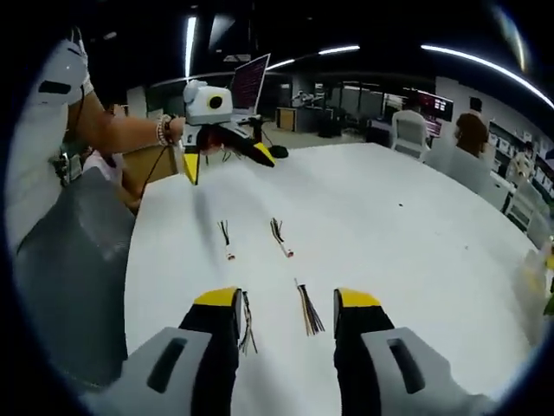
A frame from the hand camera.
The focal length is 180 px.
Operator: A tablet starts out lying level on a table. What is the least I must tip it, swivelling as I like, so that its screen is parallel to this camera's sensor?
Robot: 57 deg
